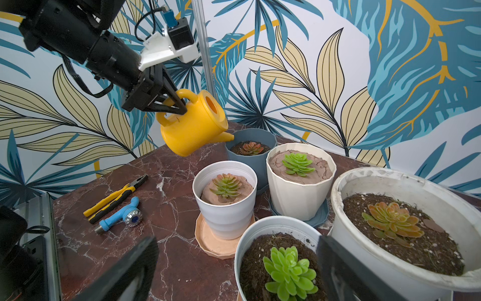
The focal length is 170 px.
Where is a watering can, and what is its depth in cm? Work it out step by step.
Pixel: (192, 127)
Endpoints: (160, 130), (222, 109)
Apparent size = sqrt((222 - 160)^2 + (130 - 109)^2) = 65 px
Actual size: about 14.2 cm
Depth = focal length * actual size / apparent size = 170 * 14.2 / 65 = 37.1 cm
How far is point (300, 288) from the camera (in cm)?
19.2
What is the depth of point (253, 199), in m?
0.307
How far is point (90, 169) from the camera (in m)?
0.630
